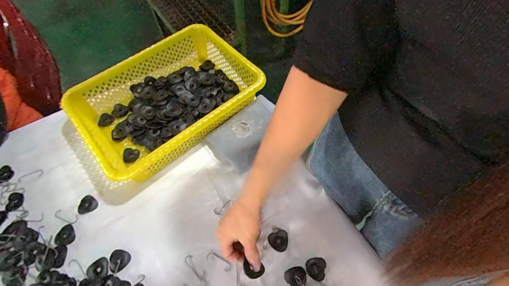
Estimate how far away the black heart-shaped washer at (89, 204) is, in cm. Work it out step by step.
Endpoints: (78, 205), (98, 205)
Physical size ≈ 3.8 cm
Size in the image = 98 - 78 = 20 px
Focal length ≈ 260 px
Depth = focal length * physical size / size in the image = 260 * 3.8 / 20 = 49.4 cm
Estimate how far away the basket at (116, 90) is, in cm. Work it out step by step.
Endpoints: (90, 152), (241, 54)
Physical size ≈ 38.7 cm
Size in the image = sqrt((241 - 90)^2 + (152 - 54)^2) = 180 px
Depth = focal length * physical size / size in the image = 260 * 38.7 / 180 = 55.9 cm
